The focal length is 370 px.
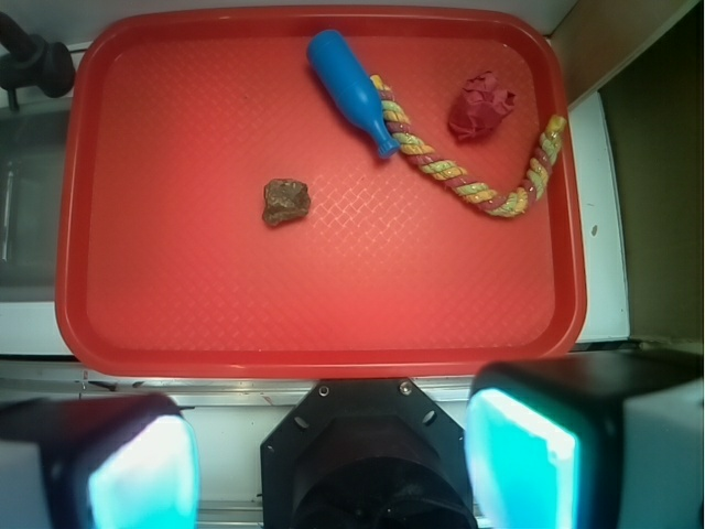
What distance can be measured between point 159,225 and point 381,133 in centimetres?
18.9

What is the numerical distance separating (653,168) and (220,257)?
1.152ft

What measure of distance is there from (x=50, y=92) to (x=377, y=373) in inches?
14.14

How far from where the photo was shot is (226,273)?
28.4 centimetres

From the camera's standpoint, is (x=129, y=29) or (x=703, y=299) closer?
(x=703, y=299)

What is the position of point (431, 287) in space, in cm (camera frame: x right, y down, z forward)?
(7.6, 1.4, 28.7)

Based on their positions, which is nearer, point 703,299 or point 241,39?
point 703,299

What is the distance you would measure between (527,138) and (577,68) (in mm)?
73

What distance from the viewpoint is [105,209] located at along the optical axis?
0.285 m

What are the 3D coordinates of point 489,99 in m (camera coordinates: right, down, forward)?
(0.114, -0.125, 0.261)

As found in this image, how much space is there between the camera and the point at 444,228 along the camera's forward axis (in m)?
0.291

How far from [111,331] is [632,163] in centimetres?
44.9

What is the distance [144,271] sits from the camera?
28.2 cm

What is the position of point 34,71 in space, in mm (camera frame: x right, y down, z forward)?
(-244, -162, 265)

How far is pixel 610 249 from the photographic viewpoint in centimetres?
29.9

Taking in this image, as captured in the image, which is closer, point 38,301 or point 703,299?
point 703,299

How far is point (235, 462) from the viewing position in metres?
0.275

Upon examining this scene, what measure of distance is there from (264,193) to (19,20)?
0.909ft

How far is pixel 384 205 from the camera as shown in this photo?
292 millimetres

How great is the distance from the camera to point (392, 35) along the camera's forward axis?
1.003 ft

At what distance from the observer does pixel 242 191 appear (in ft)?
0.950
